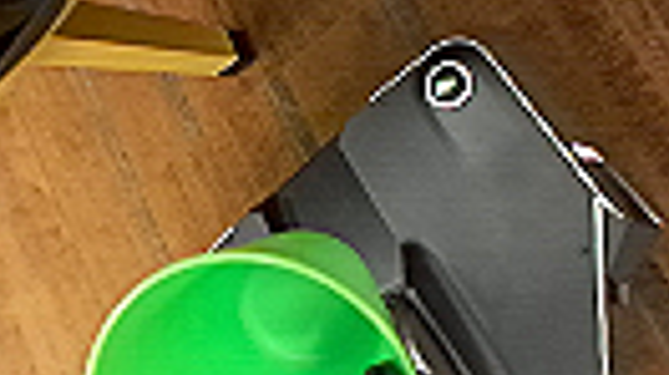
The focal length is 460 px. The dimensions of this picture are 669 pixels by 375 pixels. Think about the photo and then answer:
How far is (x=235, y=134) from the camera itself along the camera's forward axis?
1.095 meters

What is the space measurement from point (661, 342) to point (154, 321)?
788 mm

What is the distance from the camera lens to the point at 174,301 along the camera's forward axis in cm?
15.3

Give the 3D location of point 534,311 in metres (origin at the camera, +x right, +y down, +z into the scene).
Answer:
(0.213, 0.133, 0.493)

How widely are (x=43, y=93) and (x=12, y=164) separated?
0.288 metres

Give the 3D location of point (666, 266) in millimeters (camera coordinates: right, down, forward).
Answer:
(477, 113, 665)

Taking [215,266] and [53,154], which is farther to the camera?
[53,154]

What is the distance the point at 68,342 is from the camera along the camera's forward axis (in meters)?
1.481

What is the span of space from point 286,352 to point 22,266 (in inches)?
67.64

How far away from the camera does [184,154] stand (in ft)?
3.966

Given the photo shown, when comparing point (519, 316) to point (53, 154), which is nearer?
point (519, 316)

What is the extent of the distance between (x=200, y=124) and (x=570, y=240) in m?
0.924

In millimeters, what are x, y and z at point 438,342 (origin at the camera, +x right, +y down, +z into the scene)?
(118, 176, 525)

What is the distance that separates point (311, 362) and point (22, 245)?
1.724 m

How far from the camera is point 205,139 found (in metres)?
1.157

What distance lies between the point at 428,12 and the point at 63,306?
4.650ft

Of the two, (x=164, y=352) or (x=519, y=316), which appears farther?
(x=519, y=316)

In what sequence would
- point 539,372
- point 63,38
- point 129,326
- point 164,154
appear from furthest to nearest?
1. point 164,154
2. point 63,38
3. point 539,372
4. point 129,326

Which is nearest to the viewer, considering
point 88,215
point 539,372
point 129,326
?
point 129,326

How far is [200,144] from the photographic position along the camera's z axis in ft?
3.838

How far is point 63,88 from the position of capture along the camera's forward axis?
140.4 centimetres

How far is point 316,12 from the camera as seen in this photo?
906mm

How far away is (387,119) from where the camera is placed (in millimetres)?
580
